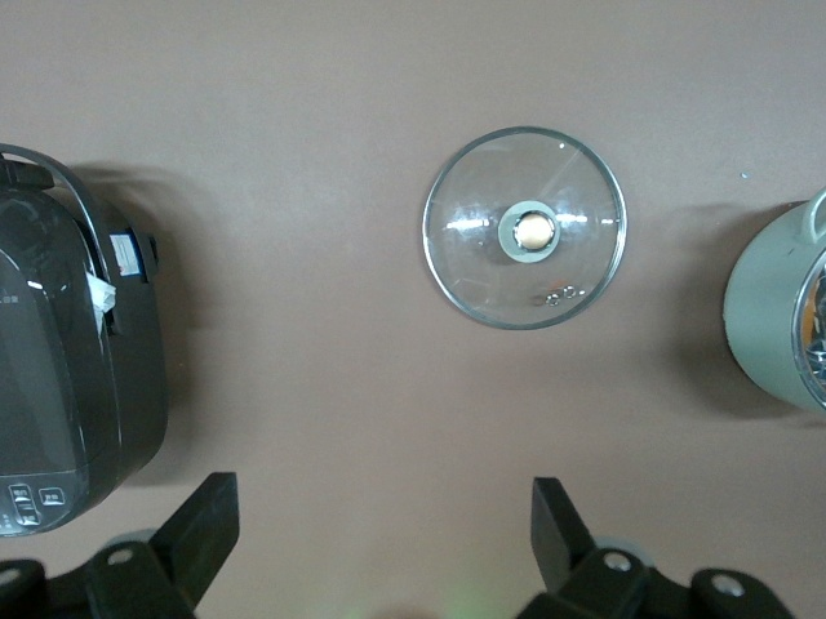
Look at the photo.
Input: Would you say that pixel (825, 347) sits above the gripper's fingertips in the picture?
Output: yes
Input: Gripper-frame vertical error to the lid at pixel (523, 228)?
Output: up: 12.2 cm
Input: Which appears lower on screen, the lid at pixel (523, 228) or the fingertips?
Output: the fingertips
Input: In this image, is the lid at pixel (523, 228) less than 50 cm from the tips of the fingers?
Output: yes
